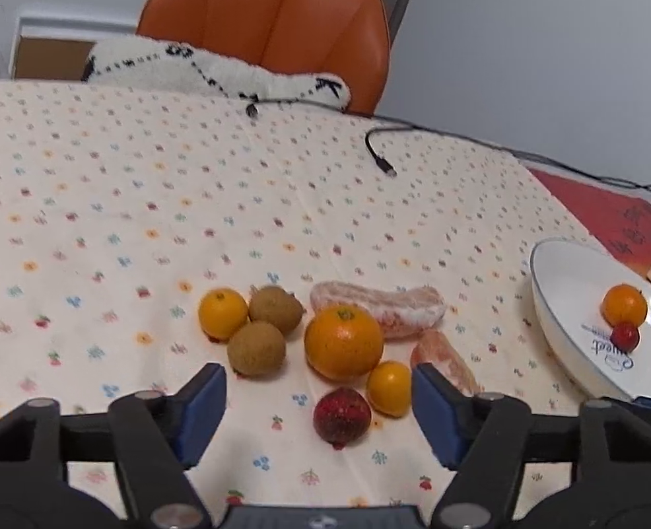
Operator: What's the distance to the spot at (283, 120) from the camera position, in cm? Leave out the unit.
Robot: 50.4
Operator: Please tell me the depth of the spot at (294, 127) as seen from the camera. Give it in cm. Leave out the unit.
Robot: 49.5
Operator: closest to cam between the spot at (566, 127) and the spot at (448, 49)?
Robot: spot at (566, 127)
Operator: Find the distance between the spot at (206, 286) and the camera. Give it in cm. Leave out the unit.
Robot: 26.8
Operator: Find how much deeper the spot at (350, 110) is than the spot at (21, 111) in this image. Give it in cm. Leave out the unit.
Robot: 49.4
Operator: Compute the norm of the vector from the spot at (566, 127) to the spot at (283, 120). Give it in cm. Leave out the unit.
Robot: 89.3
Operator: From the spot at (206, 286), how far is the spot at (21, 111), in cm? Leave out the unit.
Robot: 26.2
